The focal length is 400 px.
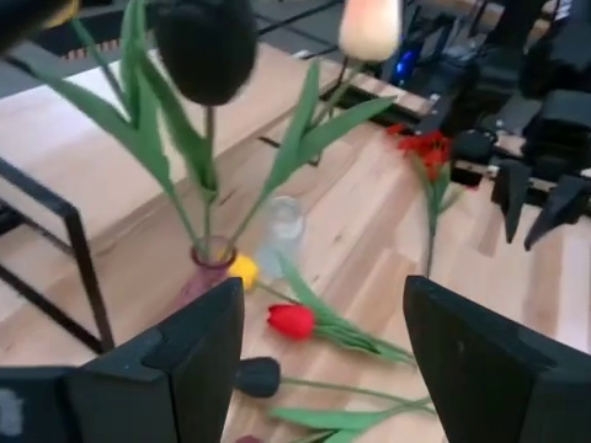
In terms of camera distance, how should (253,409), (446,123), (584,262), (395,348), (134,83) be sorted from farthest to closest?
(446,123) > (584,262) > (395,348) > (253,409) > (134,83)

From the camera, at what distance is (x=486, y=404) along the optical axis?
0.071 metres

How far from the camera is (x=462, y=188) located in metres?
0.655

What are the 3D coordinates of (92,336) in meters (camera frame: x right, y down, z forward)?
(-0.190, 0.108, 0.369)

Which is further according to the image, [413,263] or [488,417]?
[413,263]

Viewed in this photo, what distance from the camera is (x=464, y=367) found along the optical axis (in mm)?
77

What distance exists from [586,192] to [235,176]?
41.4 cm

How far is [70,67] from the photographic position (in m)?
2.386

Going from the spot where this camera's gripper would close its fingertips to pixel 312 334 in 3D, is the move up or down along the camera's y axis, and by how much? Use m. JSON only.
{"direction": "down", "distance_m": 0.096}

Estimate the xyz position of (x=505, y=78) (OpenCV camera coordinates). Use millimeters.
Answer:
(317, -217, 602)

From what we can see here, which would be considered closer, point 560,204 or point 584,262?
point 560,204

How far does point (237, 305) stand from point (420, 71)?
9.643ft

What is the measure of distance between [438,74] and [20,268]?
2.874m

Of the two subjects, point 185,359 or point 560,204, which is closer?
point 185,359

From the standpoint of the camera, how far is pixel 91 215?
0.923 ft

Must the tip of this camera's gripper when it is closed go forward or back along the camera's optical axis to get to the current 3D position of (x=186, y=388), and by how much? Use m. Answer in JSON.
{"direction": "back", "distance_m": 0.047}

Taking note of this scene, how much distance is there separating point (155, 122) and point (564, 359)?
235mm

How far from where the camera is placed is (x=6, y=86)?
83.55 inches

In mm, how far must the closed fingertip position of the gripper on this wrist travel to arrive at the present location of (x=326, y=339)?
320

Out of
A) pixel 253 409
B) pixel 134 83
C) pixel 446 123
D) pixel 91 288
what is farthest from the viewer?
pixel 446 123

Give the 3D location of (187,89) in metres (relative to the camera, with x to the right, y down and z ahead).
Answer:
(-0.038, -0.047, 0.141)

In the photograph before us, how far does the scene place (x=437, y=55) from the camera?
2.916 meters

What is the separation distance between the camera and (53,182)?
0.980 feet

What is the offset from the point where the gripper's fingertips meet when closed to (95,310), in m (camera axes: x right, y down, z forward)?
(-0.160, 0.047, 0.188)

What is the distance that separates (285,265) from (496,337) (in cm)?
35.4

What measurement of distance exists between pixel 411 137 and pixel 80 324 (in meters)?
0.578

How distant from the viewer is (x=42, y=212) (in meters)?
0.246
